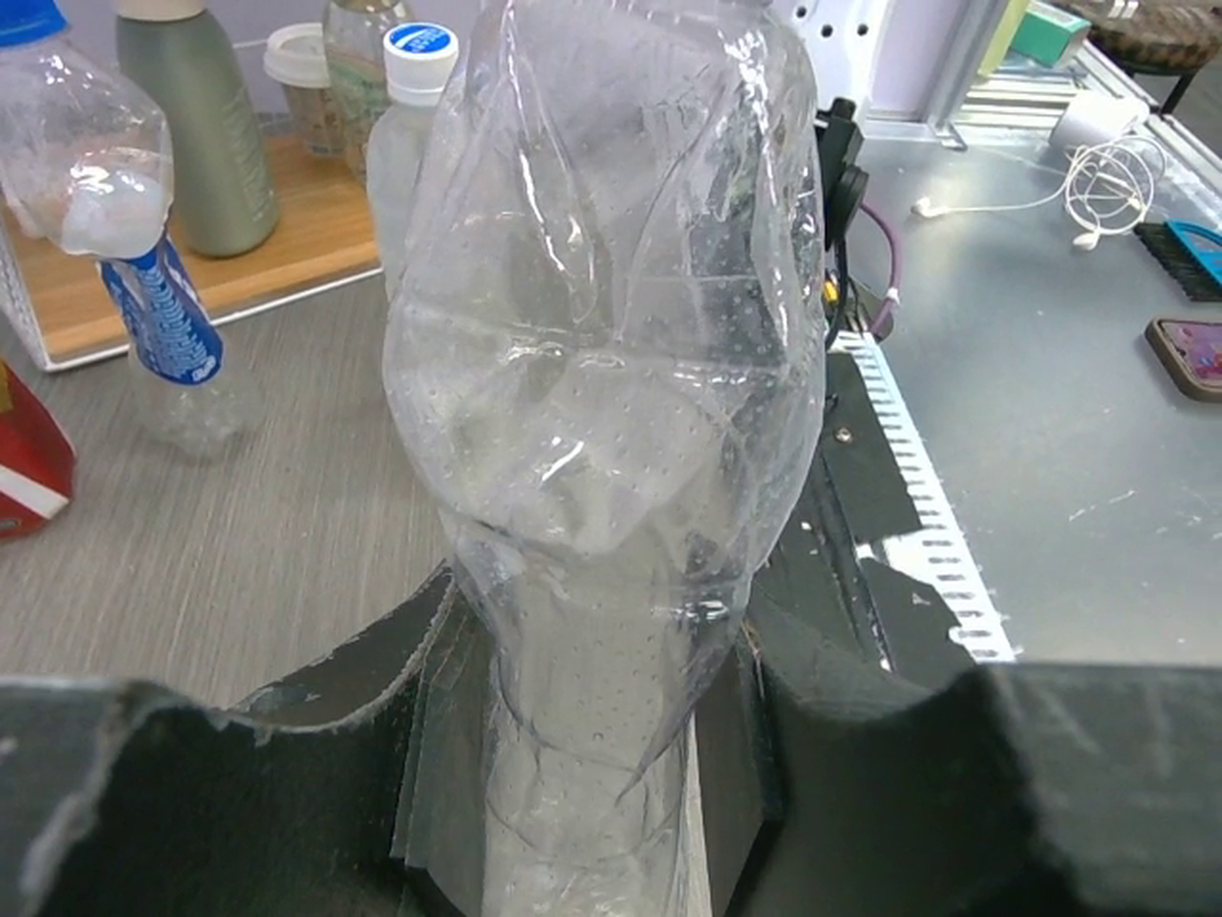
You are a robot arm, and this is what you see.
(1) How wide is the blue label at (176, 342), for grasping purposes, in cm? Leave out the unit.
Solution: 3.6
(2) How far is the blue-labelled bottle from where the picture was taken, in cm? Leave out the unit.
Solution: 28.9
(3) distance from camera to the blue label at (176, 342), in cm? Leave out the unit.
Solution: 34.4
